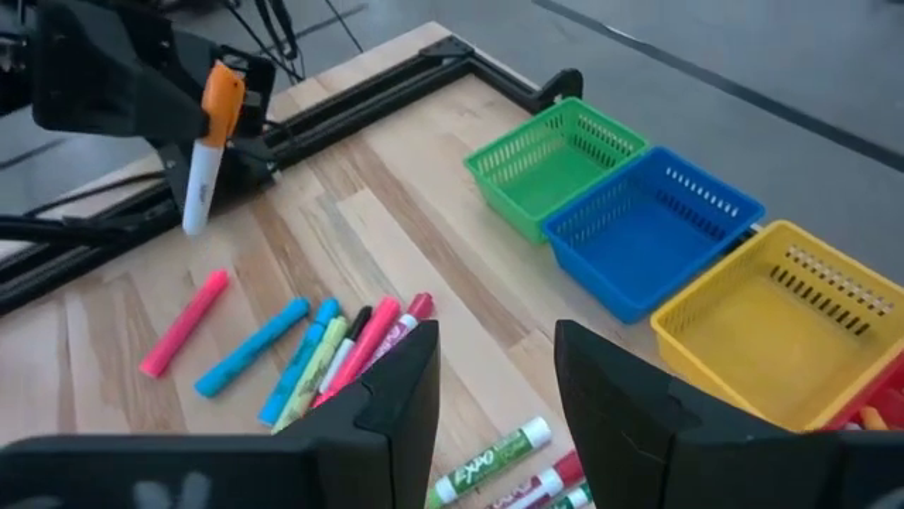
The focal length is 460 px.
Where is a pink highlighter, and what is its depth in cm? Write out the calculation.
Position in the image: (156, 362)
Endpoints: (146, 374), (224, 270)
Apparent span = √((224 − 146)² + (374 − 270)²) = 130 px
Actual span ≈ 12.0 cm
Distance from the camera = focal length × actual span / apparent span = 460 × 12.0 / 130 = 42.5 cm
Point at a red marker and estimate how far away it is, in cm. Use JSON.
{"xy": [387, 310], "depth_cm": 42.1}
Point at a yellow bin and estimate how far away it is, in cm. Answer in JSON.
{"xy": [780, 331], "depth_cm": 36.7}
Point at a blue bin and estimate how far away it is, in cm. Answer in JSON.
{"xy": [644, 231], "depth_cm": 44.7}
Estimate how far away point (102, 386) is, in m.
0.435
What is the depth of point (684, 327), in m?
0.374
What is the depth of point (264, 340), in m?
0.423
